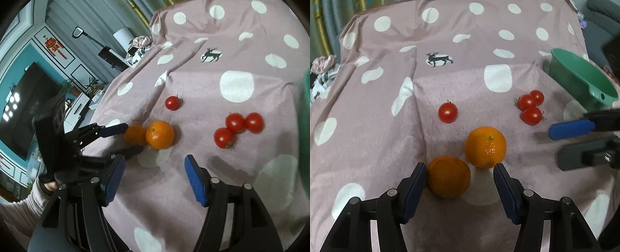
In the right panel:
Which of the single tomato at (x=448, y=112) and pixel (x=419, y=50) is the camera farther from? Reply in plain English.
That would be pixel (x=419, y=50).
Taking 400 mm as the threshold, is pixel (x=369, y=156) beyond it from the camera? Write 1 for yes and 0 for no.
0
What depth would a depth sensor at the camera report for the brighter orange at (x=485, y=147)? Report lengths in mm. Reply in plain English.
Maybe 132 mm.
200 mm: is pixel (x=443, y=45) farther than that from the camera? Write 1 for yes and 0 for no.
1
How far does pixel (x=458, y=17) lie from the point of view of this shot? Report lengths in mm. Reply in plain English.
I'd say 435 mm.
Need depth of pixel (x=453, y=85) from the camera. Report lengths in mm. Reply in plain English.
About 232 mm from the camera.
